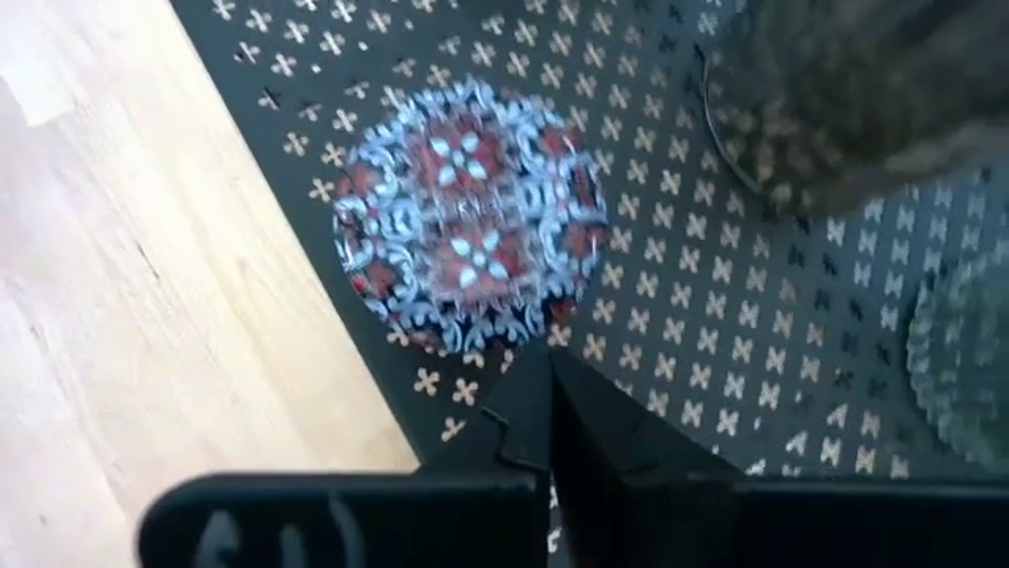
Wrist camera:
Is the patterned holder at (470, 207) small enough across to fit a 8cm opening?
Yes.
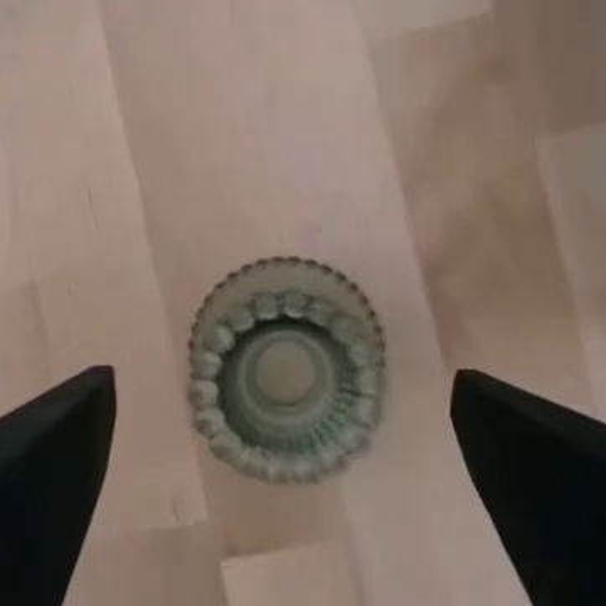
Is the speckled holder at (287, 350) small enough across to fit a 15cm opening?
Yes.
